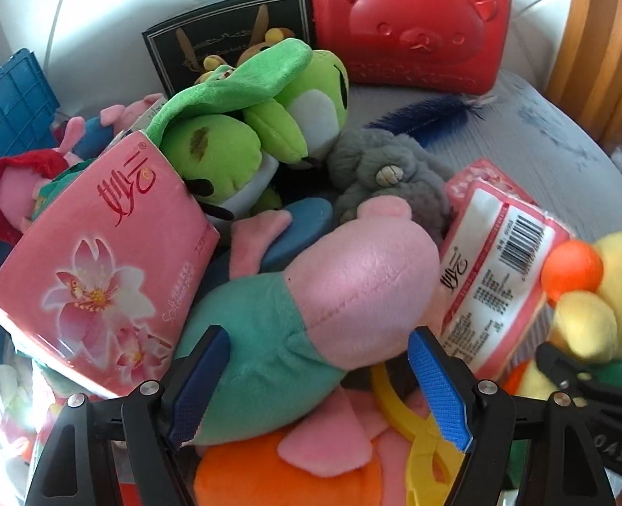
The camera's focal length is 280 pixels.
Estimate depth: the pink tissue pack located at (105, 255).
Somewhere near 0.094 m.
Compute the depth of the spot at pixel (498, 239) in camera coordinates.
I'd estimate 0.139 m.
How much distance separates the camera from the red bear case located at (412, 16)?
About 0.261 m.
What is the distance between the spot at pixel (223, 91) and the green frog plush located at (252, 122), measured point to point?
Roughly 0.033 m.
